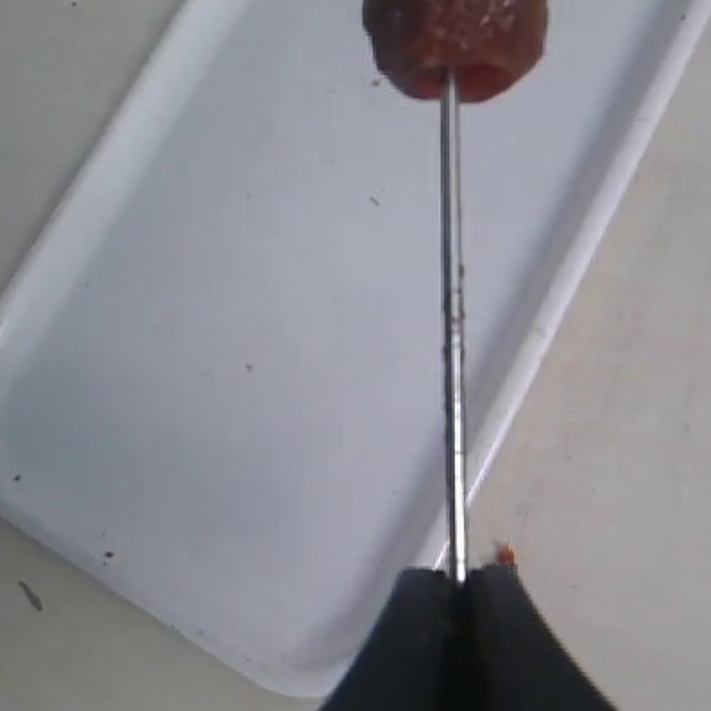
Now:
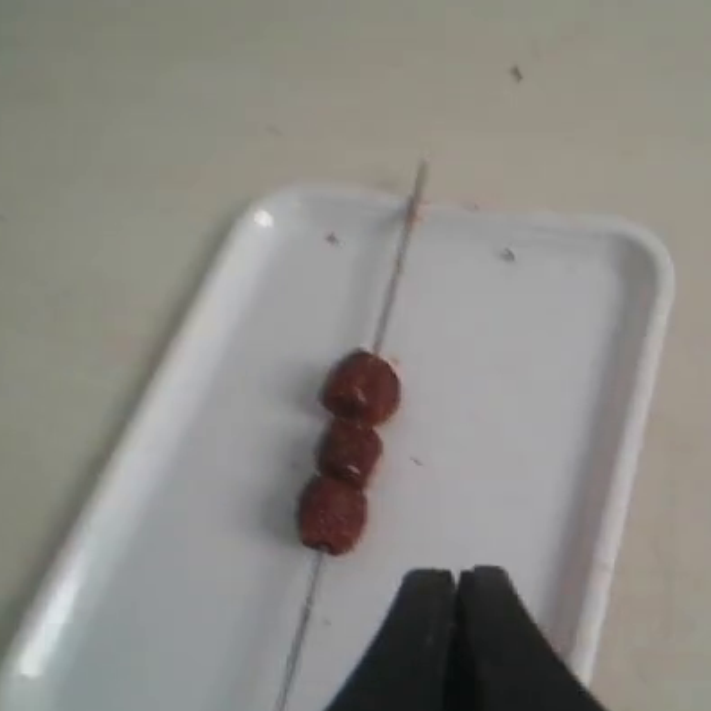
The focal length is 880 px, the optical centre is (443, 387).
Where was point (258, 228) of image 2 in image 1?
out of view
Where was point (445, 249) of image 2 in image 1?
out of view
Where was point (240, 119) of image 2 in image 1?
out of view
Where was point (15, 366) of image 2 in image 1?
[14, 80]
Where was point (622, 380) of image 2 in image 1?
[631, 111]
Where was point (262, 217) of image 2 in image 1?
out of view
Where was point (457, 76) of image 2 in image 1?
out of view
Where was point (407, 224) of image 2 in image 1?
out of view
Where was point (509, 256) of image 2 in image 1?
out of view
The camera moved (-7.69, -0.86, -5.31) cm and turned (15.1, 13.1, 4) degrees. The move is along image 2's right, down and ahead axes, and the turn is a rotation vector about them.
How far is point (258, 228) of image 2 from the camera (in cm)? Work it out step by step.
In image 1: out of view, so can't triangulate
Depth ≈ 40.4 cm
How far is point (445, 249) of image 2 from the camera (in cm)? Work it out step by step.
In image 1: out of view, so can't triangulate
Depth ≈ 38.3 cm
